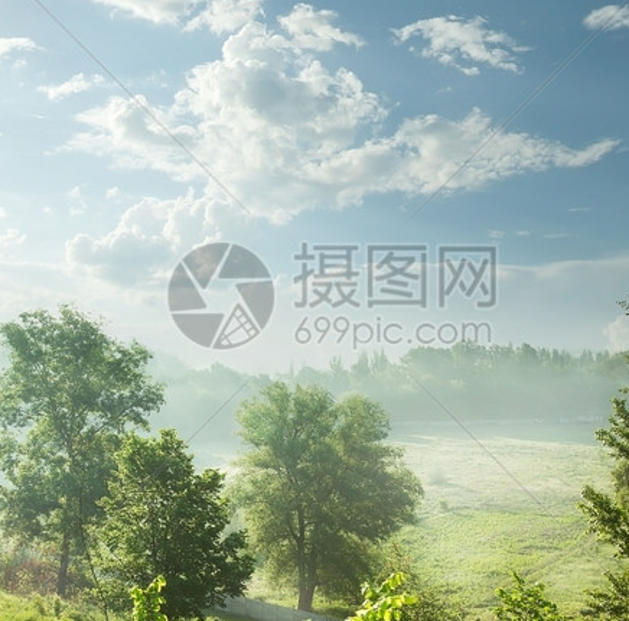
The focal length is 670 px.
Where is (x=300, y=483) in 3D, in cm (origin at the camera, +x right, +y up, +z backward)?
(-88, -1207, -4684)

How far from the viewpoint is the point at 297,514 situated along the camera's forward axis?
46418 millimetres

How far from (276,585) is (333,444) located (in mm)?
11350

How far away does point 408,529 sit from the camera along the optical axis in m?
77.2

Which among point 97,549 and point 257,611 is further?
point 257,611

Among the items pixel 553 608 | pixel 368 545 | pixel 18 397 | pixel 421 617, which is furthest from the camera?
pixel 368 545

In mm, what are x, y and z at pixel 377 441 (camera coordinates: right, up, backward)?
(4845, -9944, -50666)

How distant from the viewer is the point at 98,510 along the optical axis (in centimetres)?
3943

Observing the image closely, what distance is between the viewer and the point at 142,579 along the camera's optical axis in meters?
26.2

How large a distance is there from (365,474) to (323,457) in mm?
3429

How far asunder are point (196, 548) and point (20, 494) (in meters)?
17.5

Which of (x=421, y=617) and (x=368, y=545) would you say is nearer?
(x=421, y=617)

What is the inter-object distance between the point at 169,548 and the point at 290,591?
32902 millimetres

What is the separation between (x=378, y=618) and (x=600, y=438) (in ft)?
45.7

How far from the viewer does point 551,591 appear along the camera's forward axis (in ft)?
181

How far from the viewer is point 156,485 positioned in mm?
26563

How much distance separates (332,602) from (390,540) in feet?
21.2

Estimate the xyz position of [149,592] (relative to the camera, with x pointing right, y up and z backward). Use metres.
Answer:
(-1.49, -2.56, -6.15)

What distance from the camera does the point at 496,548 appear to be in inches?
2807

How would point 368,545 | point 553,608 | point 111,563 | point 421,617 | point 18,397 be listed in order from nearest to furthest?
1. point 553,608
2. point 421,617
3. point 111,563
4. point 18,397
5. point 368,545

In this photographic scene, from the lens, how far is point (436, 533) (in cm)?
7829

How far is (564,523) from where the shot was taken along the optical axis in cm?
7633

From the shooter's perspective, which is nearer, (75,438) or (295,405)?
(75,438)
